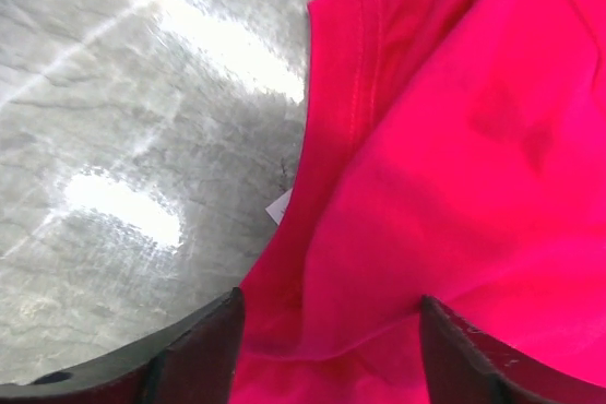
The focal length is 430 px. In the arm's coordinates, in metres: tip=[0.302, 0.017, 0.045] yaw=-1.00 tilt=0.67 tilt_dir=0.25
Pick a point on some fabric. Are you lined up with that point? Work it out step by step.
Fabric: at (500, 145)
Going straight down, the gripper lands at: (319, 283)
Offset right in the image ≈ 0.076 m
Offset up in the image ≈ 0.054 m
Image right, in the arm's axes = (cos(yaw), sin(yaw)) = (cos(-1.00), sin(-1.00)) = (0.540, -0.841)
Image up, in the arm's axes = (-sin(yaw), cos(yaw)) = (0.841, 0.540)
Move = offset right × image right + offset up × image up = 0.076 × (0.540, -0.841) + 0.054 × (0.841, 0.540) = (0.086, -0.035) m
Target = tip + move = (0.302, 0.017) + (0.086, -0.035) = (0.388, -0.018) m
Distance to move = √(0.086² + (-0.035)²) = 0.093 m
Lined up (within 0.02 m)? 0.093 ≥ 0.02, so no
